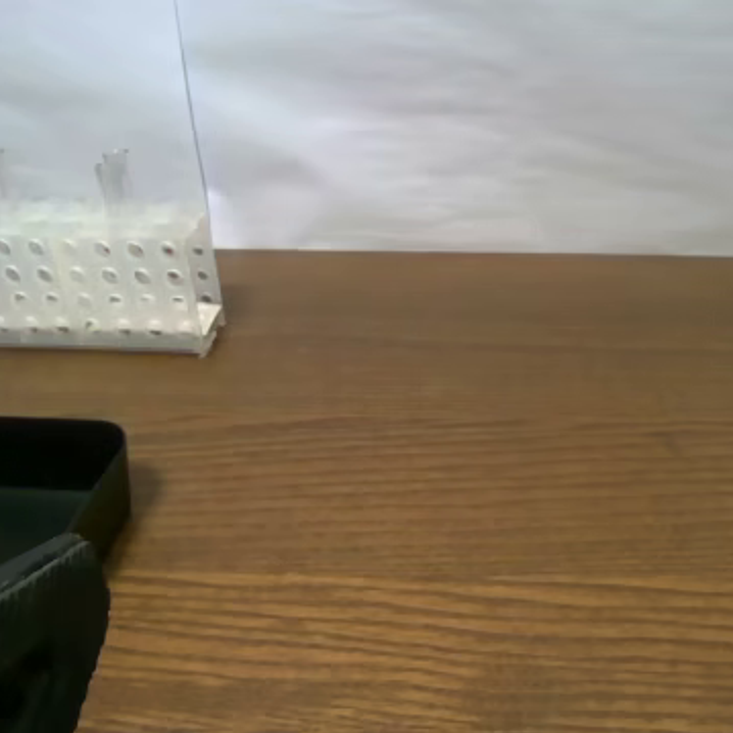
From the tips of the fingers, how far forward along the approach axis is the white perforated plastic rack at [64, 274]? Reply in plain English. Answer: It's 32.2 cm.
In which direction and by how much should the end effector translate sideways to align with the white perforated plastic rack? Reply in plain English. Answer: Close to 26.5 cm to the left.
